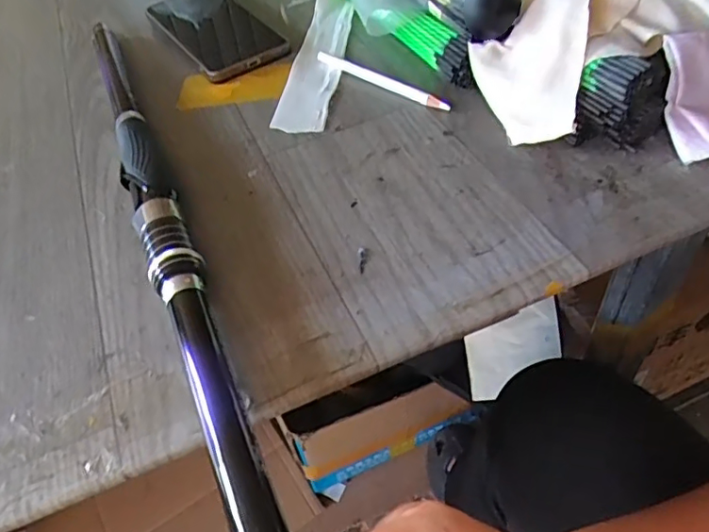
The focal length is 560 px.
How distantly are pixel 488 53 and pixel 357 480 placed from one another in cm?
70.6

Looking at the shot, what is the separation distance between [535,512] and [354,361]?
255mm

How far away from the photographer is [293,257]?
1.045 feet

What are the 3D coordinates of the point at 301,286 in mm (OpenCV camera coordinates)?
(-29, 11, 302)

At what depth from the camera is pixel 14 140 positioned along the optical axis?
0.435m

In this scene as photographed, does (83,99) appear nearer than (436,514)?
No

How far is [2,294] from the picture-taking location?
0.326m

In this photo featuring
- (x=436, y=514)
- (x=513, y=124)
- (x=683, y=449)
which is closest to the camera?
(x=436, y=514)

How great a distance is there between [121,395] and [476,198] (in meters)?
0.220

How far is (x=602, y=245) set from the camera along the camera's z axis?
30.0 centimetres

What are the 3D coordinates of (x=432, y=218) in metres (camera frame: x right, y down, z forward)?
(0.045, -0.028, 0.326)

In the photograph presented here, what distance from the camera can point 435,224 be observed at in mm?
323

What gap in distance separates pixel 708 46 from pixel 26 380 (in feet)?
1.412

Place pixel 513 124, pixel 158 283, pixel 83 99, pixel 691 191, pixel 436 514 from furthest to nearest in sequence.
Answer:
pixel 83 99 → pixel 513 124 → pixel 691 191 → pixel 158 283 → pixel 436 514

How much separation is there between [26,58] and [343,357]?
466mm

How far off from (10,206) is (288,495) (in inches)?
25.10

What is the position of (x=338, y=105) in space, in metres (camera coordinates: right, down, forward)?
(-0.011, -0.117, 0.410)

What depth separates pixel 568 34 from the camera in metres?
0.360

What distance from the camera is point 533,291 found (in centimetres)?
28.6

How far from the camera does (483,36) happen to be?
0.385 meters

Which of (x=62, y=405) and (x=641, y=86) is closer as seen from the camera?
(x=62, y=405)

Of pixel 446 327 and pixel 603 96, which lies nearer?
pixel 446 327

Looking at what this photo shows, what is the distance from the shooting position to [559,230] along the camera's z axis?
310mm
